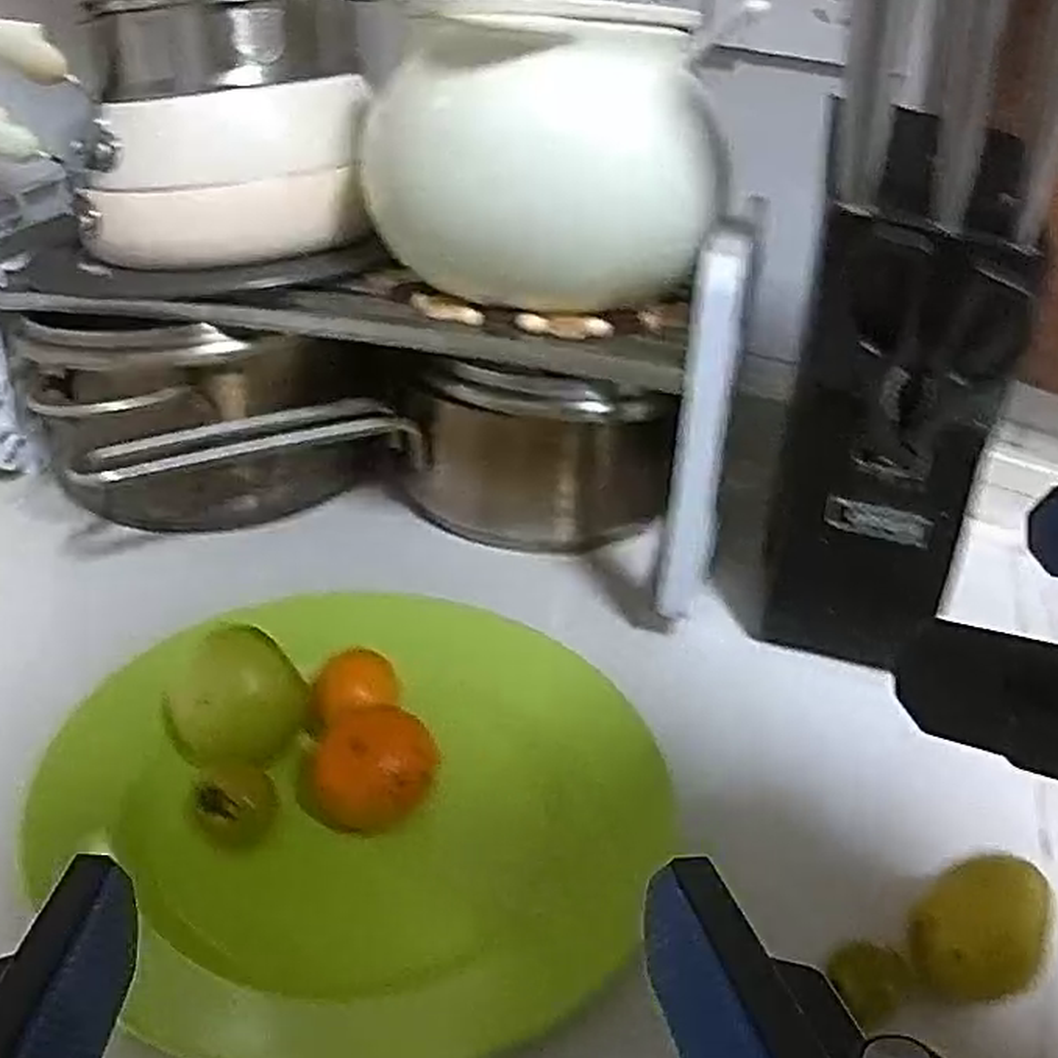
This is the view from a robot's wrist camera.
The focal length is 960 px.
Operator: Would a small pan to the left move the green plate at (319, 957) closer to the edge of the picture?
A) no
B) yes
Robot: A) no
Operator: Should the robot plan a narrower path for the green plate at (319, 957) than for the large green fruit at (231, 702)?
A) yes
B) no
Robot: B) no
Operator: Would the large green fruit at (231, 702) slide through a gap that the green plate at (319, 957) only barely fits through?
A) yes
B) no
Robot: A) yes
